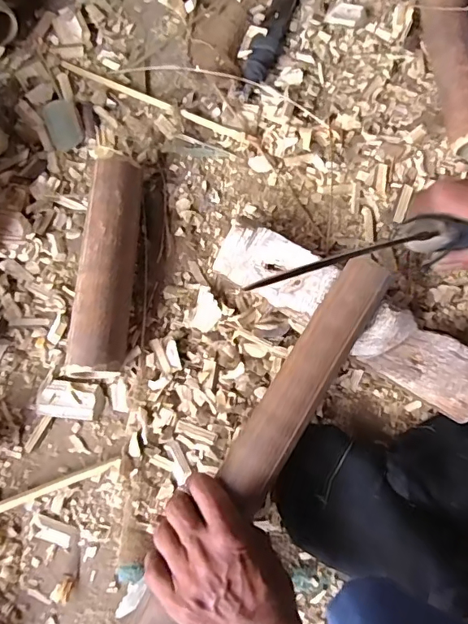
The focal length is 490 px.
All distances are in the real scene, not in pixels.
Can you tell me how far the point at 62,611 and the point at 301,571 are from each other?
233 mm

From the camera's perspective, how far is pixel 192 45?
63.2cm

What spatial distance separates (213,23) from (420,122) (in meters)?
0.300

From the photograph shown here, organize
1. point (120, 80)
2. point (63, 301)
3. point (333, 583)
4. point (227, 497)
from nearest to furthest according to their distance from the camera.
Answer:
point (227, 497) < point (333, 583) < point (63, 301) < point (120, 80)

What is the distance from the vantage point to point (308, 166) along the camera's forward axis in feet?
1.922

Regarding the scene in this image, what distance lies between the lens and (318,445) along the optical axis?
498mm

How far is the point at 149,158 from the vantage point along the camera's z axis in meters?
0.601

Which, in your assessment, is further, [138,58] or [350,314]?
[138,58]

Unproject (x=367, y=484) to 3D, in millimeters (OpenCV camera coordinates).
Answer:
(125, 158, 465)

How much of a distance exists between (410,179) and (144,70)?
366 millimetres

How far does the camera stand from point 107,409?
537 millimetres

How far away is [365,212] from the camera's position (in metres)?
0.574

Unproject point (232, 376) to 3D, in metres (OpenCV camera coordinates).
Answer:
(0.000, 0.066, 0.528)

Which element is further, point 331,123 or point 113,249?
point 331,123

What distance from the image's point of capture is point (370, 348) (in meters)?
0.497

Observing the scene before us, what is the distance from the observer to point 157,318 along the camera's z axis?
21.67 inches

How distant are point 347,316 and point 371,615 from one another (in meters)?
0.255

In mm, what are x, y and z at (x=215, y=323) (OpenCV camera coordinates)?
(-19, 10, 548)

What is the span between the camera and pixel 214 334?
54.5cm

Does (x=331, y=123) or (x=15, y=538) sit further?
(x=331, y=123)

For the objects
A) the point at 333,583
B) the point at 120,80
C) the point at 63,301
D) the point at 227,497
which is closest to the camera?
the point at 227,497

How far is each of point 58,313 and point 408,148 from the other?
45.9 centimetres

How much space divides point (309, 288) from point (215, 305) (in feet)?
0.353
